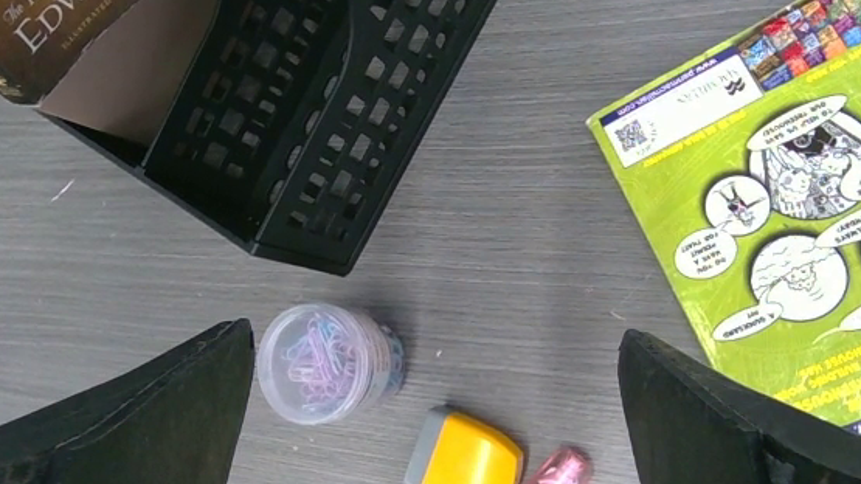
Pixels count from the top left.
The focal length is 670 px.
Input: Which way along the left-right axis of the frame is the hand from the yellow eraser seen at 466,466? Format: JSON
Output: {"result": "left"}
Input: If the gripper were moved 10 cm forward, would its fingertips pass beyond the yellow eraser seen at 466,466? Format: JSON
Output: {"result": true}
